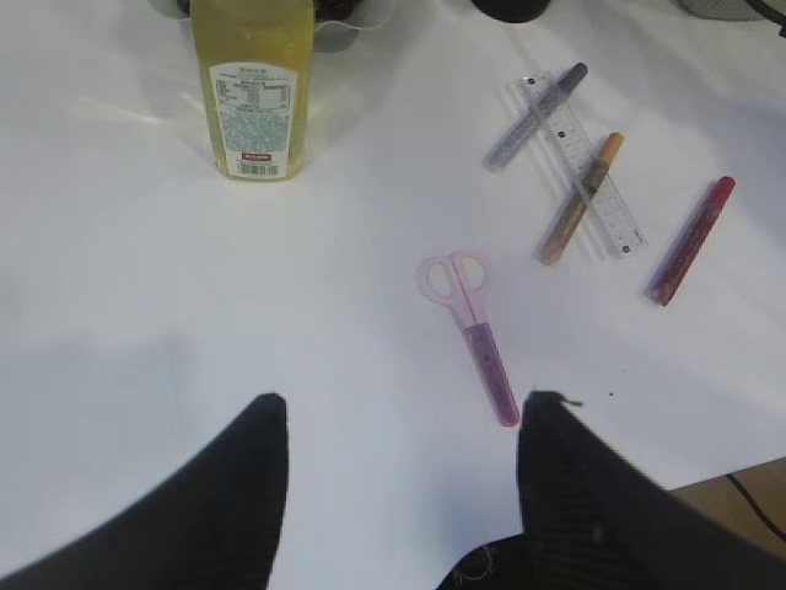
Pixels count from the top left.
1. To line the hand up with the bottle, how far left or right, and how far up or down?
78 mm left and 47 mm up
